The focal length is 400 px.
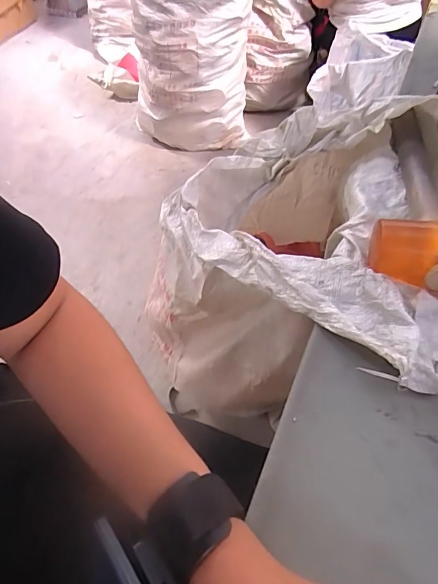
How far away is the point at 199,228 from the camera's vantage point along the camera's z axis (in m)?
0.46

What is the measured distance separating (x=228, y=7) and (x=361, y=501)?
143.5 cm

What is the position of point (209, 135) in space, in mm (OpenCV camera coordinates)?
(-41, -647, 1571)

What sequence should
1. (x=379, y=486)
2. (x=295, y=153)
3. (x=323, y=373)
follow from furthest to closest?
1. (x=295, y=153)
2. (x=323, y=373)
3. (x=379, y=486)

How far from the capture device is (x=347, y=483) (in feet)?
0.95

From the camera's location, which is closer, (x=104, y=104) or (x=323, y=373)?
(x=323, y=373)

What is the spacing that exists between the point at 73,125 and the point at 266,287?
1781 mm

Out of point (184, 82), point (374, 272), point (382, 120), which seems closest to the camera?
point (374, 272)

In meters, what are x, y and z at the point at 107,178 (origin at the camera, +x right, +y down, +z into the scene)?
(-0.452, -0.463, 1.538)

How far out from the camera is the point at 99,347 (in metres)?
0.29

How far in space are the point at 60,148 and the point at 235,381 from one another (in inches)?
60.76

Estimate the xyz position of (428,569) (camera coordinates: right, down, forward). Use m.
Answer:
(0.118, 0.155, 0.266)

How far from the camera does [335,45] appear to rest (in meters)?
1.49

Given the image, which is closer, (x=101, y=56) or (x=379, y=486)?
(x=379, y=486)

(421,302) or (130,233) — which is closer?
(421,302)

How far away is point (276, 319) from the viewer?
48.9 cm

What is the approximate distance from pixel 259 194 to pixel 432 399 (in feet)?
1.16

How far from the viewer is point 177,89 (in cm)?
138.6

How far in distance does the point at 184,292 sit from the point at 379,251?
0.29 m

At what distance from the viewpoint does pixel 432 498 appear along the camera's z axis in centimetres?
28.9

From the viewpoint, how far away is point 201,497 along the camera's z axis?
0.754ft

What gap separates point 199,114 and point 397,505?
148.6 centimetres

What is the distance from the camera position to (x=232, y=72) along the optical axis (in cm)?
148.5
